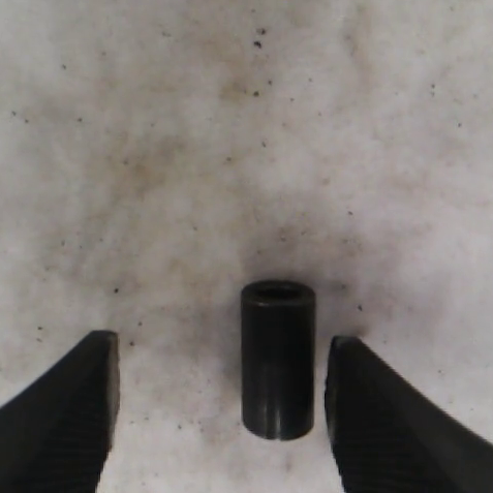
Tell me the width of the black sleeve in the real world. Tell me briefly. Around 0.018 m across.
How long would the black sleeve be if I held it up to a ruler? Answer in a sentence. My estimate is 0.037 m.
Range to the white bench cover? Answer in a sentence. It's roughly 0.123 m from the lens.
